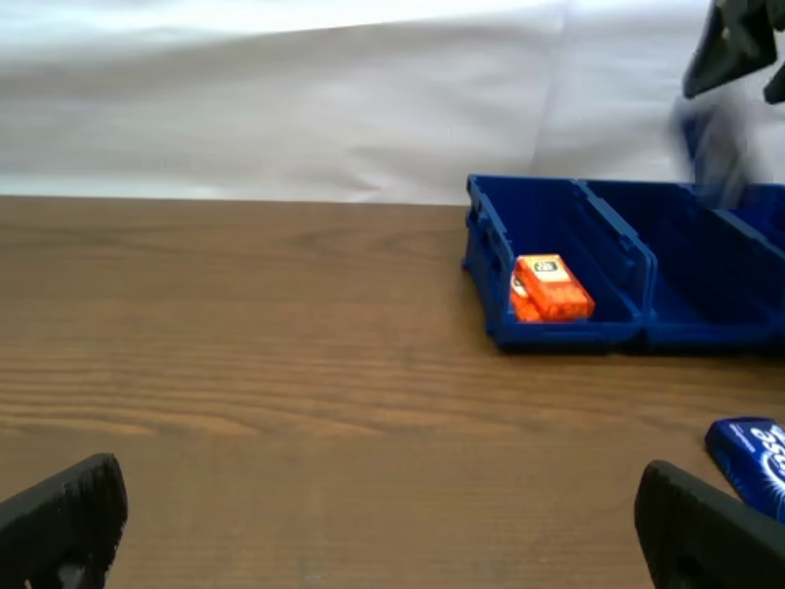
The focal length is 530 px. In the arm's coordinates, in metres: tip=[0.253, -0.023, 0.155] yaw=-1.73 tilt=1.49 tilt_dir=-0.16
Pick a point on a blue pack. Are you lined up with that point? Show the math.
Blue pack: pixel (782, 485)
Spot straight below the gripper: below the picture
Gap right in the picture ≈ 0.210 m
Gap up in the picture ≈ 0.128 m
Picture right, in the arm's axes = (cos(yaw), sin(yaw)) = (cos(-1.73), sin(-1.73)) = (-0.159, -0.987)
Picture up, in the arm's axes = (-sin(yaw), cos(yaw)) = (0.987, -0.159)
Move = gap right × picture right + gap up × picture up = 0.210 × (-0.159, -0.987) + 0.128 × (0.987, -0.159) = (0.093, -0.228) m
New position = tip + move = (0.253, -0.023) + (0.093, -0.228) = (0.346, -0.251) m
Length of the move = √(0.093² + (-0.228)²) = 0.246 m
Lined up (within 0.02 m)? 0.246 ≥ 0.02, so no
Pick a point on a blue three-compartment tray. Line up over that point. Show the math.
Blue three-compartment tray: pixel (767, 275)
Spot straight below the gripper: below the picture
Gap right in the picture ≈ 0.271 m
Gap up in the picture ≈ 0.281 m
Picture right, in the arm's axes = (cos(yaw), sin(yaw)) = (cos(-1.73), sin(-1.73)) = (-0.159, -0.987)
Picture up, in the arm's axes = (-sin(yaw), cos(yaw)) = (0.987, -0.159)
Move = gap right × picture right + gap up × picture up = 0.271 × (-0.159, -0.987) + 0.281 × (0.987, -0.159) = (0.234, -0.312) m
New position = tip + move = (0.253, -0.023) + (0.234, -0.312) = (0.487, -0.335) m
Length of the move = √(0.234² + (-0.312)²) = 0.390 m
Already lined up (within 0.02 m)? 0.390 ≥ 0.02, so no
